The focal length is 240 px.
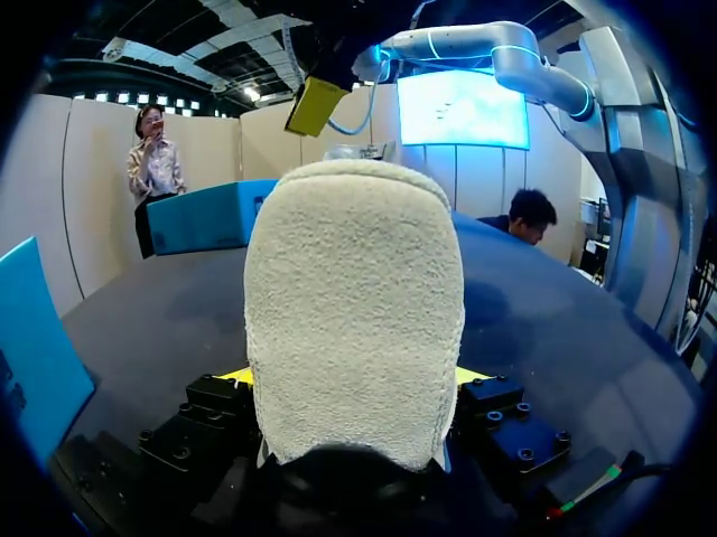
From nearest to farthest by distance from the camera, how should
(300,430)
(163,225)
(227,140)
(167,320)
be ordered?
(300,430) < (167,320) < (163,225) < (227,140)

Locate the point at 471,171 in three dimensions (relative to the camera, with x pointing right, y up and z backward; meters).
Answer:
(1.084, 0.968, -1.900)

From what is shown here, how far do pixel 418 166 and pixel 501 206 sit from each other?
879 millimetres

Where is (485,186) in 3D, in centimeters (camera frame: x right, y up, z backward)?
(122.0, 82.9, -188.6)

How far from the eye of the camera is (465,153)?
6.089 ft

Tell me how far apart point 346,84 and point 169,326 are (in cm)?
30.6

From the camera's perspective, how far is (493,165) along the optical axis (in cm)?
178.2

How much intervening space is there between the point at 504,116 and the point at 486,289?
5.451ft

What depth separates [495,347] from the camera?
0.16 meters

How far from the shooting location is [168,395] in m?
0.11

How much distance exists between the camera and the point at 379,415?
0.162 ft

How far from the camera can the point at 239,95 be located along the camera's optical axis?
3586mm

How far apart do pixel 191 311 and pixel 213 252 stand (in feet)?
0.88

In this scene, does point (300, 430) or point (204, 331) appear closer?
point (300, 430)

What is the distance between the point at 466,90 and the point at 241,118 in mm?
2466

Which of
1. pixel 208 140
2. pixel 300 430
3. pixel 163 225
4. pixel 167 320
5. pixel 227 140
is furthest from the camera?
pixel 227 140

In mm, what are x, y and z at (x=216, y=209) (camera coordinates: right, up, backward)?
(-296, 137, -430)

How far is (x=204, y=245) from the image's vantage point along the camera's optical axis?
18.15 inches

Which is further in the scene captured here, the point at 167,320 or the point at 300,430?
the point at 167,320

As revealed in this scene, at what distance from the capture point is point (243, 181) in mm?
437

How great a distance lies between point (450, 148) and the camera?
1891 millimetres

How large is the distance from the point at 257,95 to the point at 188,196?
5.29 metres
